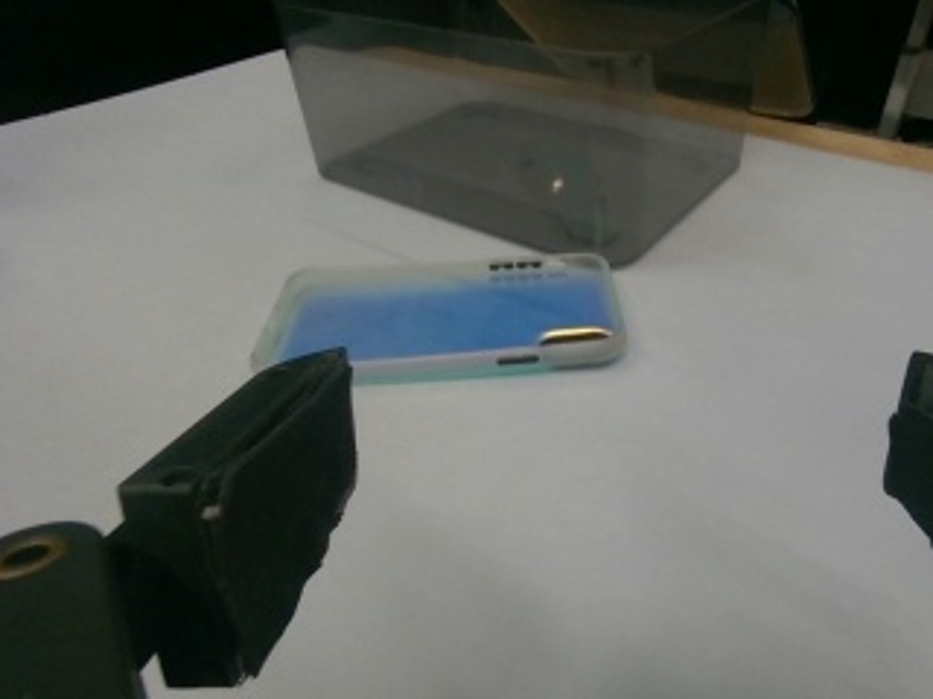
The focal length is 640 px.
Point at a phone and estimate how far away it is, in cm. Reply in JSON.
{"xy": [465, 318], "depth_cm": 27.6}
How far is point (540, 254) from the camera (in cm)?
31.4
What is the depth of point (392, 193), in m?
0.36
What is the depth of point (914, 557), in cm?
18.3
